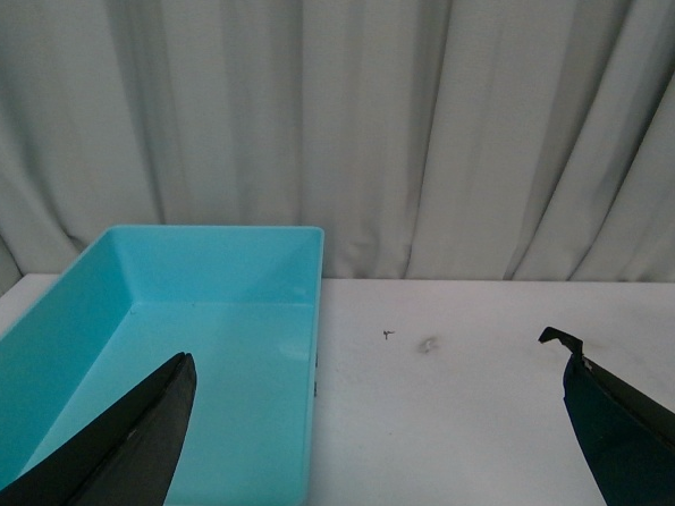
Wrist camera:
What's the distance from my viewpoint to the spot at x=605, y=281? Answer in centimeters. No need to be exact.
62 cm.
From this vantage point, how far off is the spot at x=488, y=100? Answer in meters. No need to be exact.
0.45 m.
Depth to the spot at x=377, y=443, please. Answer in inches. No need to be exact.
15 in.
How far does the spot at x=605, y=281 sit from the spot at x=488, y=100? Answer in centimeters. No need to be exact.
33 cm.
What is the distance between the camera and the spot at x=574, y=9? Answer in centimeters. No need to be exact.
42 cm.
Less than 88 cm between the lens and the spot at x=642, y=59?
Yes.
